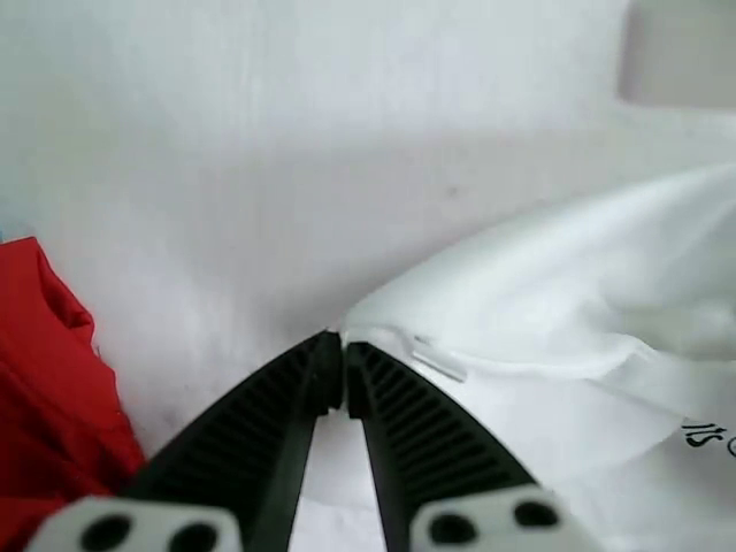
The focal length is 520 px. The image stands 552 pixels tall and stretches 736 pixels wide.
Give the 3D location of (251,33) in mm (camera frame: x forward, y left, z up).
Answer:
(191, 43, 89)

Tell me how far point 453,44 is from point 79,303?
0.576ft

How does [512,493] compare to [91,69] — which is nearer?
[512,493]

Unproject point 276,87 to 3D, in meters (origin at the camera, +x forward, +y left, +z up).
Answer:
(0.194, 0.034, 0.070)

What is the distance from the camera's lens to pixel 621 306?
0.190m

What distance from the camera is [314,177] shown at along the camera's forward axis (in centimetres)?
20.0

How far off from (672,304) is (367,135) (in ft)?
0.418

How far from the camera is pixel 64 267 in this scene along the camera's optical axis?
20.8 centimetres

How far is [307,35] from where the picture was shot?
0.191 m

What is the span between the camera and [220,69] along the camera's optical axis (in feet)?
0.635

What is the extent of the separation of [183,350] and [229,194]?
66 mm

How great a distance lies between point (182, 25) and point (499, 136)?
0.124 m

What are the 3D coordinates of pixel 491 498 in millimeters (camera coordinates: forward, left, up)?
(78, -18, -33)

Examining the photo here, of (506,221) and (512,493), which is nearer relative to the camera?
(512,493)

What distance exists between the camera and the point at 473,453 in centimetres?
9.2

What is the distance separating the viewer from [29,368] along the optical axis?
189mm

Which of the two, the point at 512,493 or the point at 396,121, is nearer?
the point at 512,493

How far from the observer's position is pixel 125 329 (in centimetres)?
21.1

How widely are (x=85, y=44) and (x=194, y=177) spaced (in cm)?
6.2

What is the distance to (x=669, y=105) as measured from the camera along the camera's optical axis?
19.3 centimetres

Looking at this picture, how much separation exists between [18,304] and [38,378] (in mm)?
28
